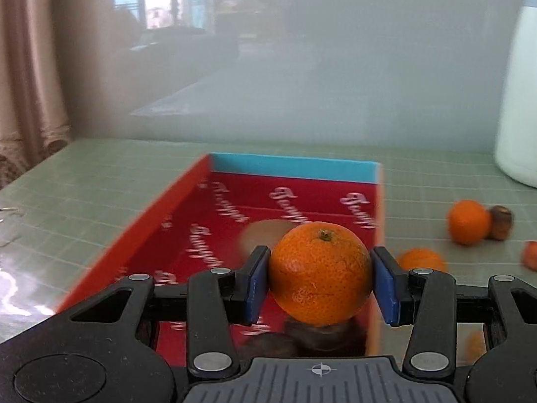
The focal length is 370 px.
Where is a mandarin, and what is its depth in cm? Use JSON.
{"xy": [320, 265], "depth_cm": 11.9}
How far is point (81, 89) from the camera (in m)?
0.582
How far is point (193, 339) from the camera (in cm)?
6.7
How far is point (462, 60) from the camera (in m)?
0.465
